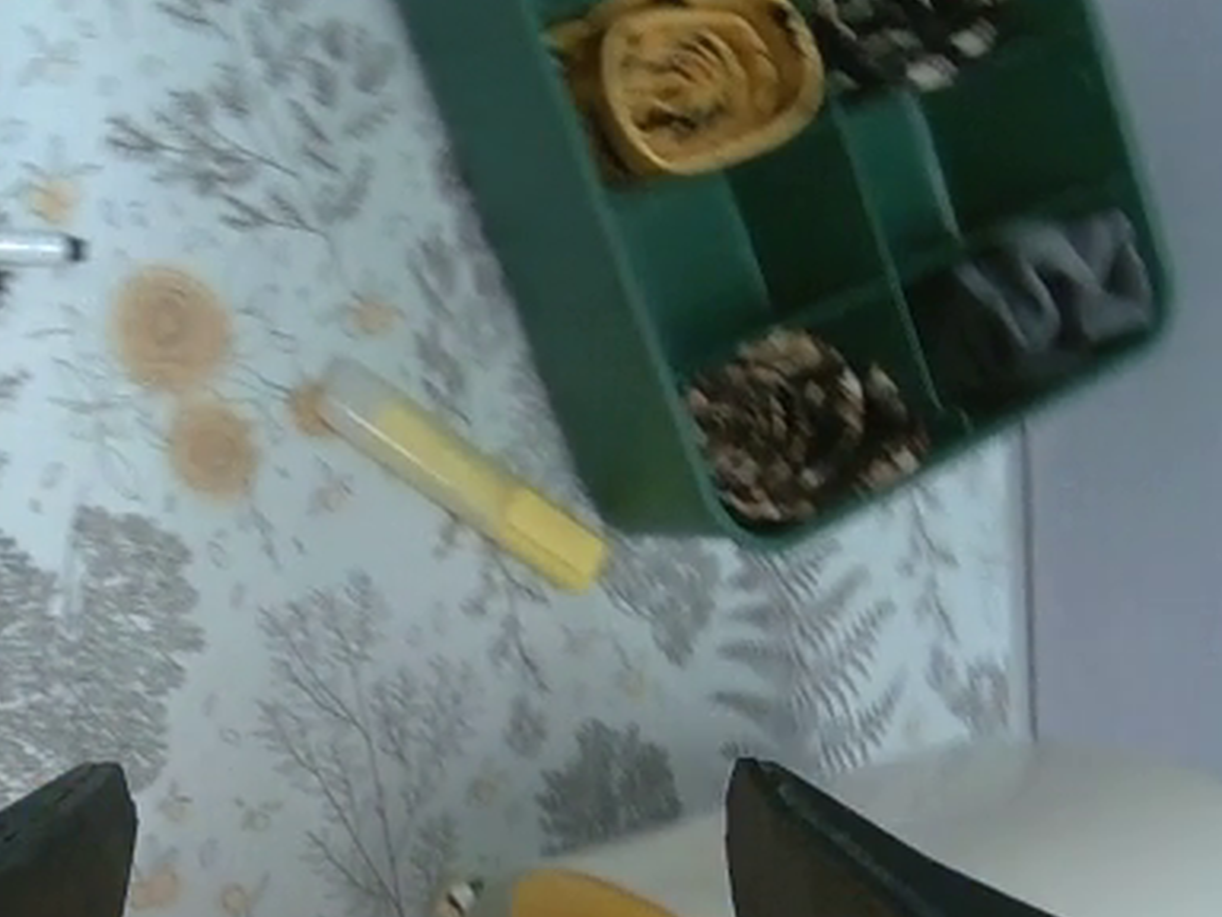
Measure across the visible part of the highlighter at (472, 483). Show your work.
Actual span ≈ 11.8 cm
Endpoints: (323, 380), (601, 572)
Span in pixels = √((601 - 323)² + (572 - 380)²) = 338 px
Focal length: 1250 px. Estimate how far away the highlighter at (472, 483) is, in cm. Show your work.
Distance from the camera = focal length × actual span / span in pixels = 1250 × 11.8 / 338 = 43.6 cm
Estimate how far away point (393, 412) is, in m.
0.42
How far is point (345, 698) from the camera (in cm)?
42.7
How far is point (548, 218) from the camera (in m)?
0.40
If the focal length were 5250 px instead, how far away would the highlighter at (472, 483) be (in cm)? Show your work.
Distance from the camera = focal length × actual span / span in pixels = 5250 × 11.8 / 338 = 183.3 cm
